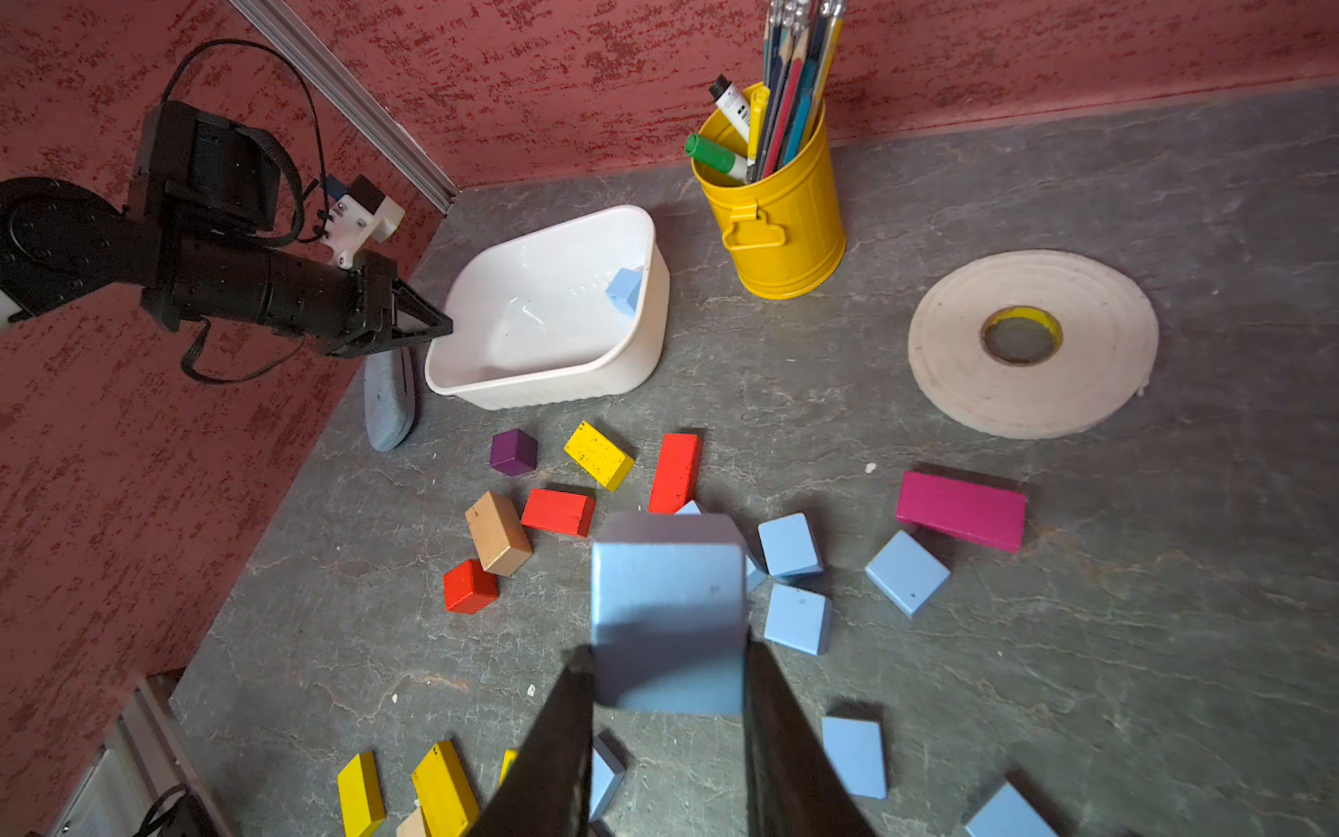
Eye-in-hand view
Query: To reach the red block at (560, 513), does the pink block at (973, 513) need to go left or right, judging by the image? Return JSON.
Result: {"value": "left"}
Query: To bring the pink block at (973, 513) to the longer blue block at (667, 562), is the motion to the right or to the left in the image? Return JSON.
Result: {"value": "left"}
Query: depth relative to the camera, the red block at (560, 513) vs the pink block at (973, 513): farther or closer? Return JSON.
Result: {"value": "farther"}
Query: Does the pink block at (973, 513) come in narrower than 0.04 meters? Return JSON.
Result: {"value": true}
